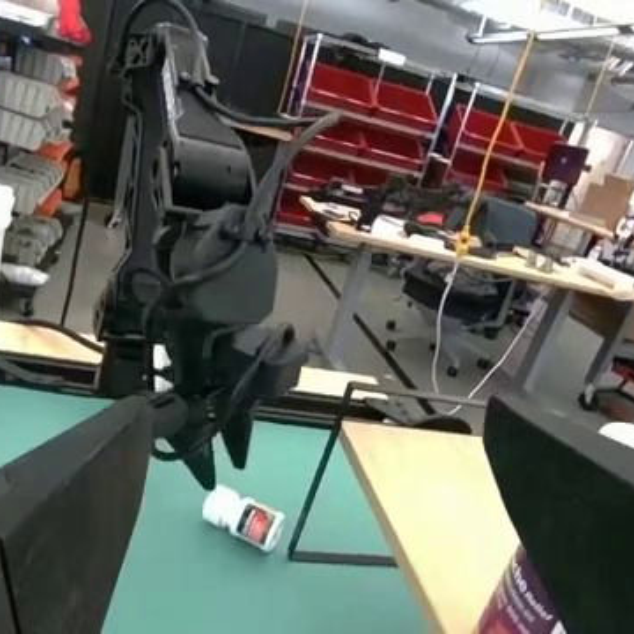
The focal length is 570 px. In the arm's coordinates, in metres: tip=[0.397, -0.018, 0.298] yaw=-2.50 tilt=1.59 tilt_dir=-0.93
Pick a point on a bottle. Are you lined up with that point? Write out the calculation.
Bottle: at (236, 513)
Going straight down, the gripper lands: below the picture
Error right in the picture: about 0.032 m
Error up in the picture: about 0.312 m
Picture right, in the arm's axes = (cos(yaw), sin(yaw)) = (cos(-2.50), sin(-2.50)) = (-0.801, -0.598)
Picture up, in the arm's axes = (-sin(yaw), cos(yaw)) = (0.598, -0.801)
Move = error right * picture right + error up * picture up = 0.032 * (-0.801, -0.598) + 0.312 * (0.598, -0.801) = (0.161, -0.269) m
Goal = tip + move = (0.397, -0.018) + (0.161, -0.269) = (0.558, -0.287) m
Distance to move = sqrt(0.161^2 + (-0.269)^2) = 0.313 m
Lined up (within 0.02 m)? 0.313 >= 0.02, so no
